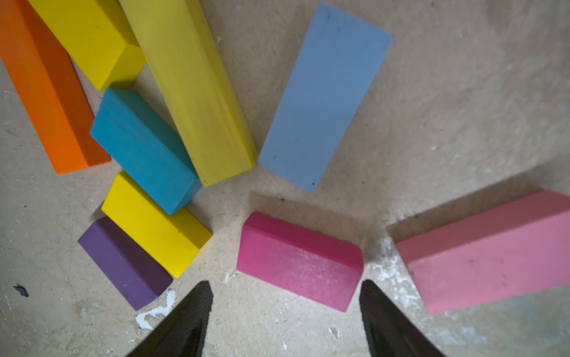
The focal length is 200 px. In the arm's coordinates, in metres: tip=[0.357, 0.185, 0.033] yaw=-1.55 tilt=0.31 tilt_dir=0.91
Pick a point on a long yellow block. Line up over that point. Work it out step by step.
Long yellow block: pixel (171, 29)
Going straight down, the gripper lands at: (288, 279)
Offset right in the picture ≈ -0.052 m
Offset up in the picture ≈ 0.107 m
Picture right, in the arm's axes = (cos(yaw), sin(yaw)) = (cos(-1.55), sin(-1.55)) = (0.021, -1.000)
Picture up, in the arm's axes = (-sin(yaw), cos(yaw)) = (1.000, 0.021)
Move = offset right · picture right + offset up · picture up = -0.052 · (0.021, -1.000) + 0.107 · (1.000, 0.021) = (0.106, 0.054) m
New position = tip + move = (0.357, 0.185) + (0.106, 0.054) = (0.463, 0.239) m
Distance to move = √(0.106² + 0.054²) = 0.119 m
Already lined up (within 0.02 m)? 0.119 ≥ 0.02, so no
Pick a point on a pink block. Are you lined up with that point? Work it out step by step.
Pink block: pixel (497, 255)
Going straight down, the gripper lands at: (288, 279)
Offset right in the picture ≈ 0.082 m
Offset up in the picture ≈ 0.027 m
Picture right, in the arm's axes = (cos(yaw), sin(yaw)) = (cos(-1.55), sin(-1.55)) = (0.021, -1.000)
Picture up, in the arm's axes = (-sin(yaw), cos(yaw)) = (1.000, 0.021)
Move = offset right · picture right + offset up · picture up = 0.082 · (0.021, -1.000) + 0.027 · (1.000, 0.021) = (0.029, -0.081) m
New position = tip + move = (0.357, 0.185) + (0.029, -0.081) = (0.386, 0.104) m
Distance to move = √(0.029² + (-0.081)²) = 0.086 m
Lined up (within 0.02 m)? 0.086 ≥ 0.02, so no
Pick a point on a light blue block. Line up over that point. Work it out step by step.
Light blue block: pixel (345, 47)
Going straight down, the gripper lands at: (288, 279)
Offset right in the picture ≈ 0.019 m
Offset up in the picture ≈ 0.097 m
Picture right, in the arm's axes = (cos(yaw), sin(yaw)) = (cos(-1.55), sin(-1.55)) = (0.021, -1.000)
Picture up, in the arm's axes = (-sin(yaw), cos(yaw)) = (1.000, 0.021)
Move = offset right · picture right + offset up · picture up = 0.019 · (0.021, -1.000) + 0.097 · (1.000, 0.021) = (0.097, -0.017) m
New position = tip + move = (0.357, 0.185) + (0.097, -0.017) = (0.454, 0.168) m
Distance to move = √(0.097² + (-0.017)²) = 0.098 m
Already lined up (within 0.02 m)? 0.098 ≥ 0.02, so no
